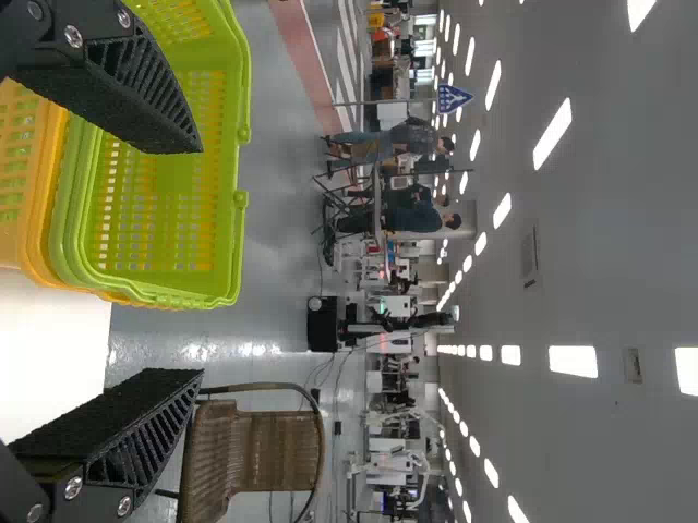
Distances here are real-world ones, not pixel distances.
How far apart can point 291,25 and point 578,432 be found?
4757 millimetres

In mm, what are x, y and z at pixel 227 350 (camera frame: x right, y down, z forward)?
(-763, 553, 2589)

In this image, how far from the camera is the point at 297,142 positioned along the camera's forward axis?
4311 millimetres

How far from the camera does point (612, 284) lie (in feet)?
11.241

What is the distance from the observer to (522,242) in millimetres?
5814

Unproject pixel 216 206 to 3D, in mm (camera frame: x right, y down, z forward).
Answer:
(-166, -64, 518)

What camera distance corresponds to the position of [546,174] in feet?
16.001

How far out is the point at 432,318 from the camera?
4526 mm

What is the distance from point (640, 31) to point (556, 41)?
1709 mm

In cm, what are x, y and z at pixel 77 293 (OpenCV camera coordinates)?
(-36.2, 4.6, 55.9)

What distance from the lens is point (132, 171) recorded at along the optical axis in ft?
1.739

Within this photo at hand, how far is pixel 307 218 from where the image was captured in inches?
183.00

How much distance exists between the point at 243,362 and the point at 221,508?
130.6 cm

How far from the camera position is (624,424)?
128.30 inches

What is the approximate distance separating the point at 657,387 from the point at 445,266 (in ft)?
21.530

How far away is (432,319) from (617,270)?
1.799 metres

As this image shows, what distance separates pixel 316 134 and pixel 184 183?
4.875m

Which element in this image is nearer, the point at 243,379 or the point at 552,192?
the point at 243,379

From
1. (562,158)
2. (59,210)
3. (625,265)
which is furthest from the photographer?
(562,158)

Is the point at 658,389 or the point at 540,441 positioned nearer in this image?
the point at 658,389

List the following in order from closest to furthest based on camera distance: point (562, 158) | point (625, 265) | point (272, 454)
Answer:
point (272, 454) → point (625, 265) → point (562, 158)

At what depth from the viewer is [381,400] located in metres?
8.920

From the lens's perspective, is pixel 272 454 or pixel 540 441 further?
pixel 540 441
